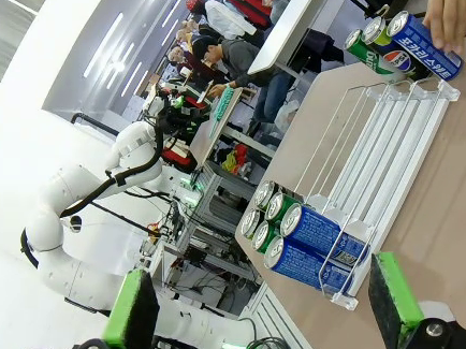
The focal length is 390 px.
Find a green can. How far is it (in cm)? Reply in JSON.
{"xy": [281, 201], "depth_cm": 62.2}
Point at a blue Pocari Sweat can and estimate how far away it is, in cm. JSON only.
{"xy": [286, 259], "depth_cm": 53.4}
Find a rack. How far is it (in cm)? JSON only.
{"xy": [383, 125], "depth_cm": 72.0}
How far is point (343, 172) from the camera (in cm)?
77.1
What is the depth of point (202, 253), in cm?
298.6
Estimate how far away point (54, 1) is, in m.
3.50
